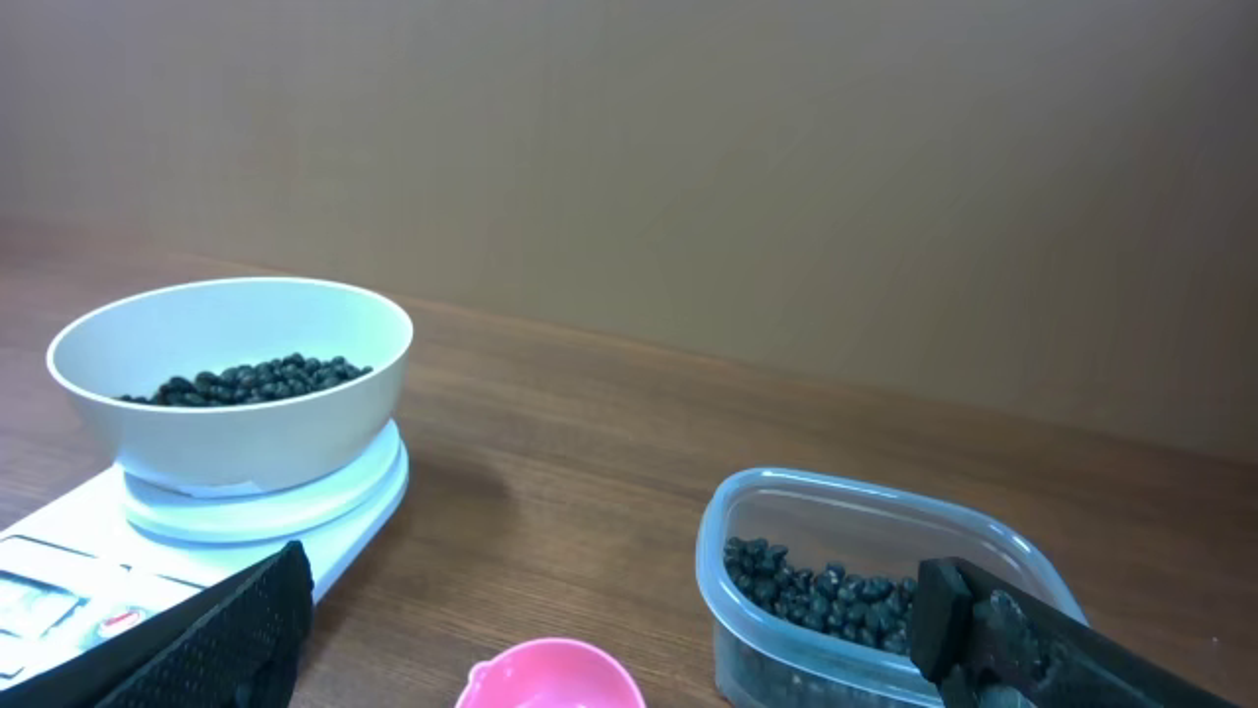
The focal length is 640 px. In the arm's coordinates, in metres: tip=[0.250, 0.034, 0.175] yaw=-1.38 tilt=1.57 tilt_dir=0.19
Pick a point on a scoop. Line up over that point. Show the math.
Scoop: at (555, 677)
Where the gripper would land: below the picture
Gap right in the picture ≈ -0.009 m
Gap up in the picture ≈ 0.103 m
Picture right, in the arm's axes = (cos(yaw), sin(yaw)) = (cos(-1.38), sin(-1.38)) = (0.190, -0.982)
Picture up, in the arm's axes = (-sin(yaw), cos(yaw)) = (0.982, 0.190)
Move = gap right × picture right + gap up × picture up = -0.009 × (0.190, -0.982) + 0.103 × (0.982, 0.190) = (0.099, 0.028) m
Goal = tip + move = (0.250, 0.034) + (0.099, 0.028) = (0.349, 0.062) m
Distance to move = √(0.099² + 0.028²) = 0.103 m
Lined up before the move (within 0.02 m)? 0.103 ≥ 0.02, so no
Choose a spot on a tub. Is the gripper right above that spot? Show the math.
Tub: at (789, 500)
Where the gripper would land: below the picture
Gap right in the picture ≈ 0.101 m
Gap up in the picture ≈ 0.198 m
Picture right, in the arm's axes = (cos(yaw), sin(yaw)) = (cos(-1.38), sin(-1.38)) = (0.190, -0.982)
Picture up, in the arm's axes = (-sin(yaw), cos(yaw)) = (0.982, 0.190)
Move = gap right × picture right + gap up × picture up = 0.101 × (0.190, -0.982) + 0.198 × (0.982, 0.190) = (0.214, -0.062) m
Goal = tip + move = (0.250, 0.034) + (0.214, -0.062) = (0.464, -0.028) m
Distance to move = √(0.214² + (-0.062)²) = 0.223 m
Lined up (within 0.02 m)? 0.223 ≥ 0.02, so no
